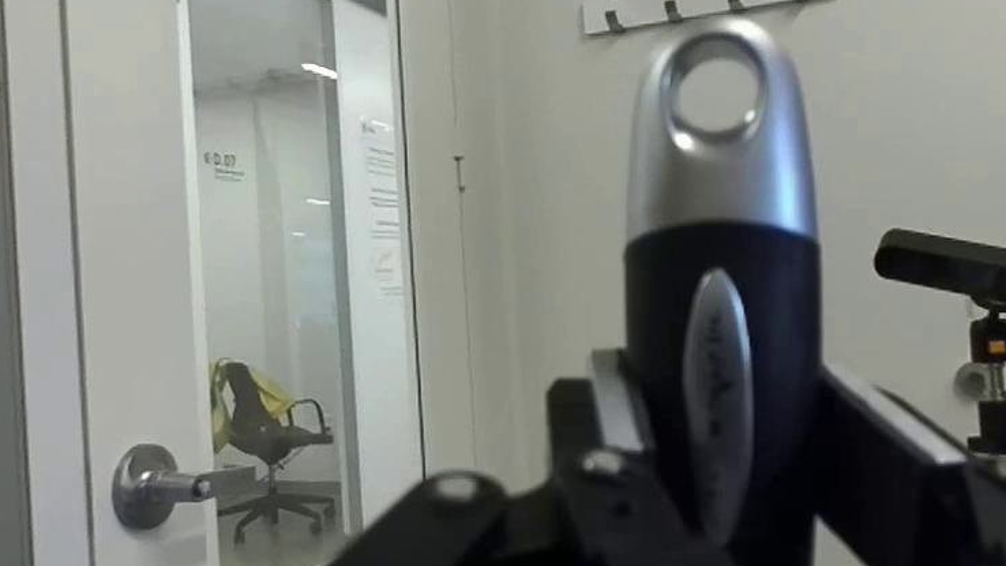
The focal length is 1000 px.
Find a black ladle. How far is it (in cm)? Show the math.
Location: (721, 344)
Edge pixels: (626, 326), (819, 326)
Apparent span = 819 - 626 = 193 px
Real span ≈ 2.9 cm
Depth = focal length · real span / apparent span = 1000 · 2.9 / 193 = 15.0 cm
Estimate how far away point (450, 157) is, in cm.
200.8
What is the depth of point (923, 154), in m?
1.741
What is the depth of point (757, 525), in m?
0.149
